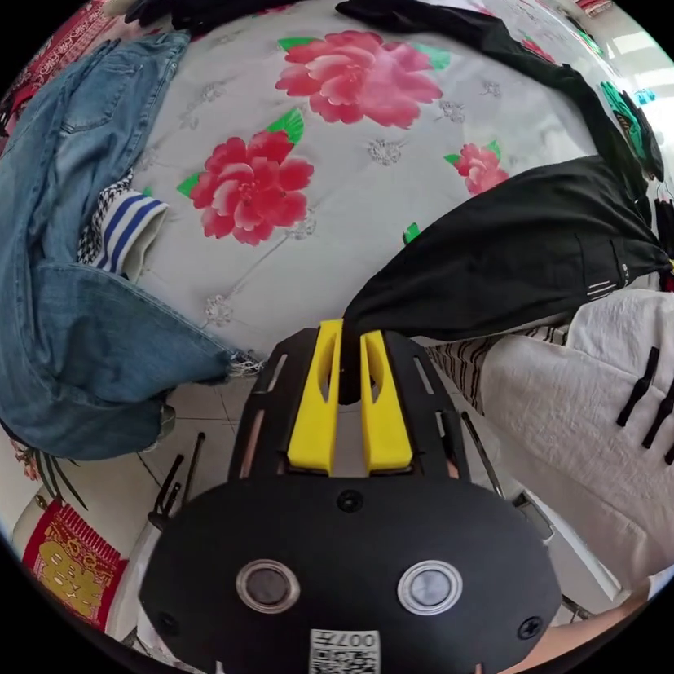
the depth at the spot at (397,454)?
6.3 cm
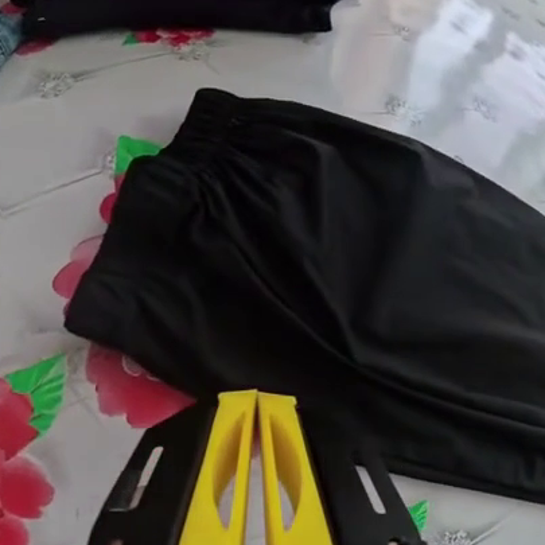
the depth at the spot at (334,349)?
21.8 cm
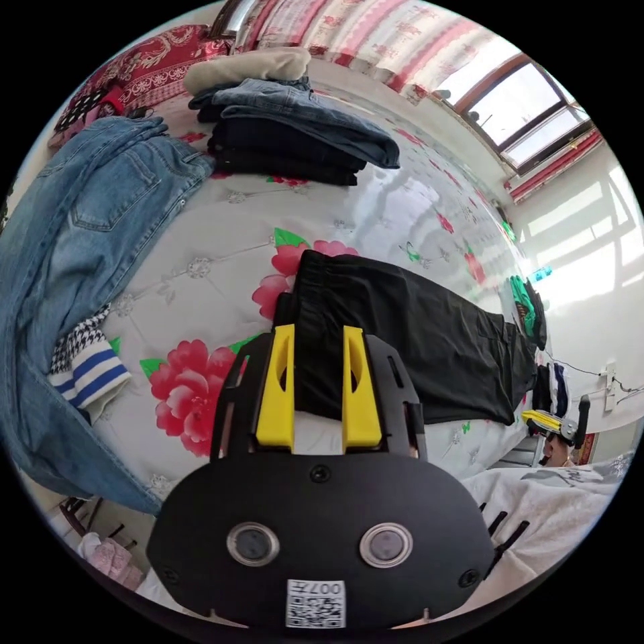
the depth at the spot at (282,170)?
27.9 cm
